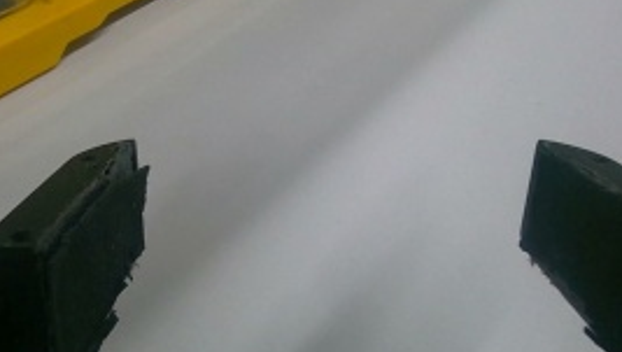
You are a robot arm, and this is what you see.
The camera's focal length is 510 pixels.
Question: For this image, determine the depth of the point at (33, 217).
A. 423 mm
B. 231 mm
C. 126 mm
D. 69 mm
Answer: D. 69 mm

Question: For this image, determine the depth of the point at (280, 17).
A. 252 mm
B. 519 mm
Answer: A. 252 mm

Question: For this image, determine the depth of the point at (387, 38).
A. 467 mm
B. 250 mm
C. 872 mm
Answer: B. 250 mm

Question: For this image, determine the depth of the point at (36, 15).
A. 94 mm
B. 431 mm
C. 201 mm
D. 924 mm
Answer: C. 201 mm

Question: For this image, determine the depth of the point at (299, 336).
A. 163 mm
B. 697 mm
C. 337 mm
D. 79 mm
Answer: A. 163 mm

Question: For this image, determine the depth of the point at (569, 19).
A. 132 mm
B. 560 mm
C. 272 mm
Answer: C. 272 mm

Question: how far away is the point at (331, 192) from the camera in this shot
A. 383 mm
B. 195 mm
Answer: B. 195 mm

Question: Next, the distance between the point at (33, 217) and the point at (36, 15).
A. 170 mm
B. 247 mm
Answer: A. 170 mm

